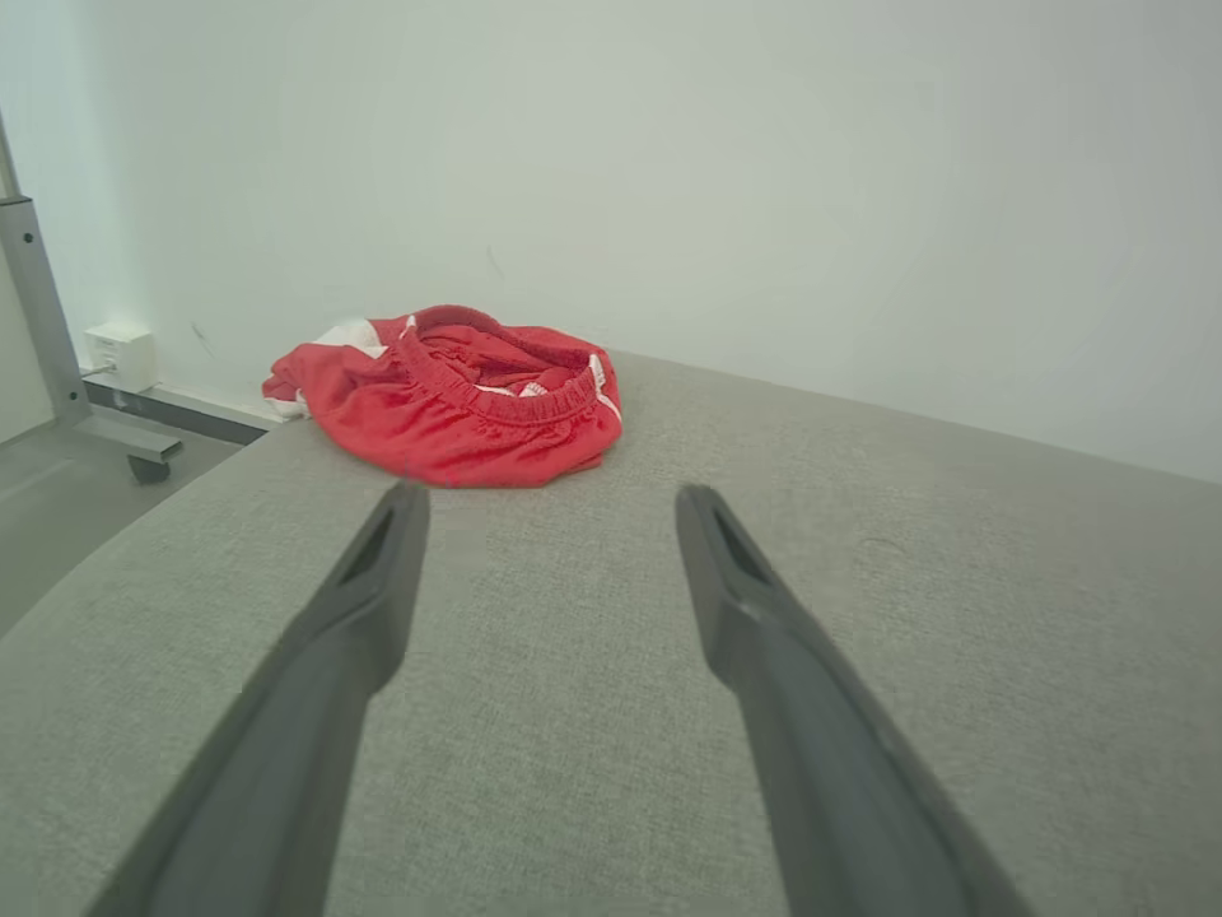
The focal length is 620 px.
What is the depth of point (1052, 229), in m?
0.551
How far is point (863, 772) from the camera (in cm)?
6.1
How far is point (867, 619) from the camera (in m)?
0.270
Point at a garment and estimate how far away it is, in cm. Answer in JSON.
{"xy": [461, 399], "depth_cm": 36.7}
